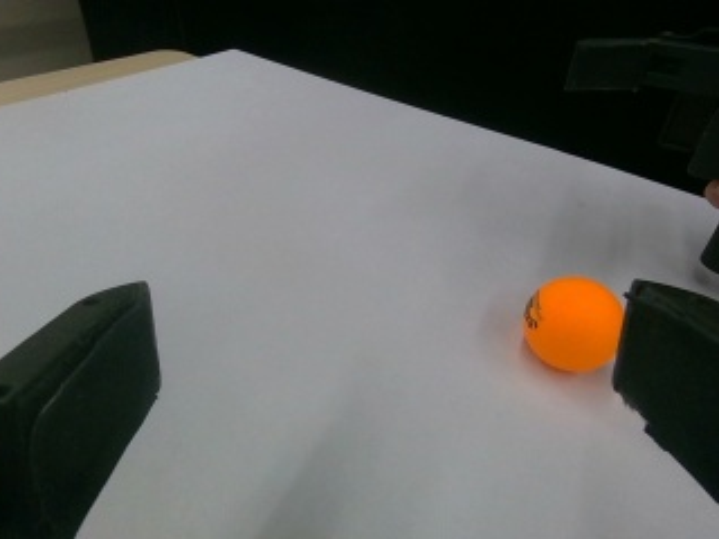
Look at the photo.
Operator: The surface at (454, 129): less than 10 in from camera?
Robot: No.
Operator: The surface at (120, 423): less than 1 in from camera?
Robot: No.
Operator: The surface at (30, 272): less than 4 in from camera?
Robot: No.
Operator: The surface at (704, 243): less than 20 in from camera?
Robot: Yes.
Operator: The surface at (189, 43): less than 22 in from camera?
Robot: No.
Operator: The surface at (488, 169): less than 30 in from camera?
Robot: Yes.
